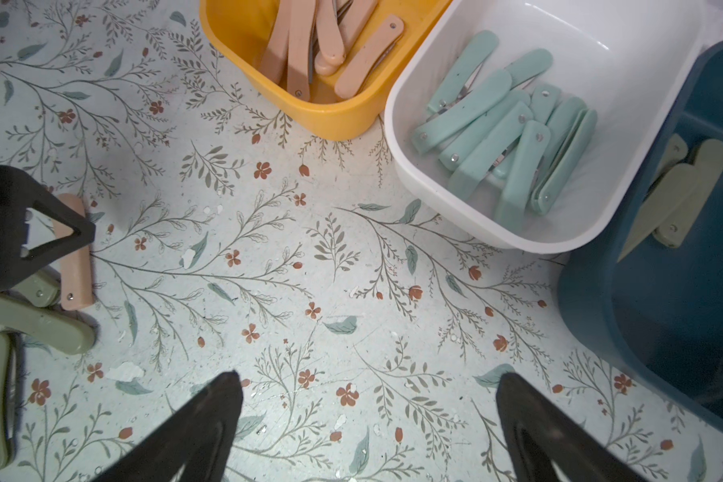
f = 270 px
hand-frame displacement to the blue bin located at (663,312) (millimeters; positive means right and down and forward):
(+240, +63, +111)
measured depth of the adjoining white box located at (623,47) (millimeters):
250
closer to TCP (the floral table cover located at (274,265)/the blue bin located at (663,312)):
floral table cover
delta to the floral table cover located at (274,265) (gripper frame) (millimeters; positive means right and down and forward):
(-86, +41, +142)
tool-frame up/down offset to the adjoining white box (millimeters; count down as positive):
-122
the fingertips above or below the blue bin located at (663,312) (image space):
below
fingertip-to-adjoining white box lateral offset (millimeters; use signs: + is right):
+233
